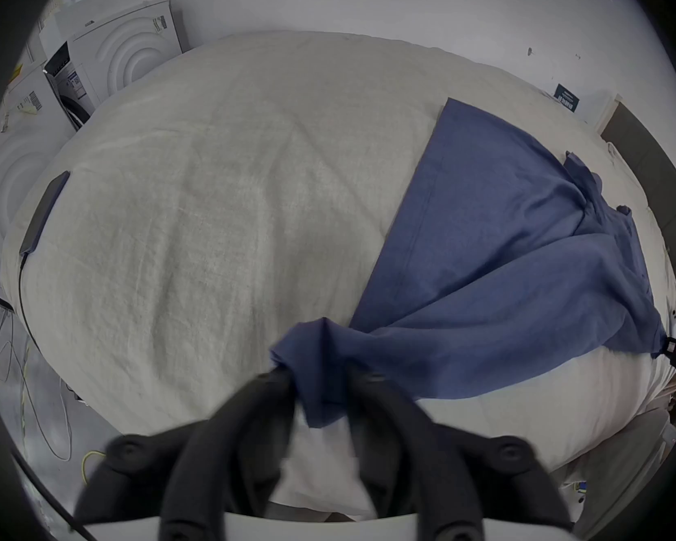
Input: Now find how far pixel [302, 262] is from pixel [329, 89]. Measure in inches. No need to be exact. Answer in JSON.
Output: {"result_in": 10}
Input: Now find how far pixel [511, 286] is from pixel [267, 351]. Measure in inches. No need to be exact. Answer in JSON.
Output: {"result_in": 7}
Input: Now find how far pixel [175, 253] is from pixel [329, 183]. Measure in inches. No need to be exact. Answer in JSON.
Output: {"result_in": 5}
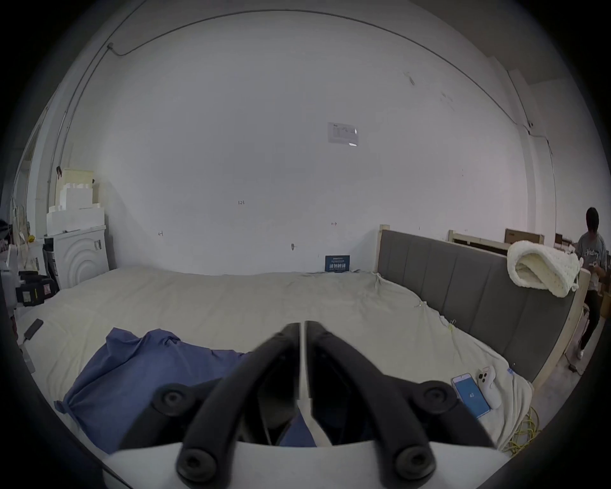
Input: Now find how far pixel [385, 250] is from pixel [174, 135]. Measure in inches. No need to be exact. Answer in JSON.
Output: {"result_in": 66}
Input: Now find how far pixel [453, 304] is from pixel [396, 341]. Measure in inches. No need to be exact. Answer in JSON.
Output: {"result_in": 11}
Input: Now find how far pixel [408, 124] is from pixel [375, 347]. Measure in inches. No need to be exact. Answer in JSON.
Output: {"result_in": 63}
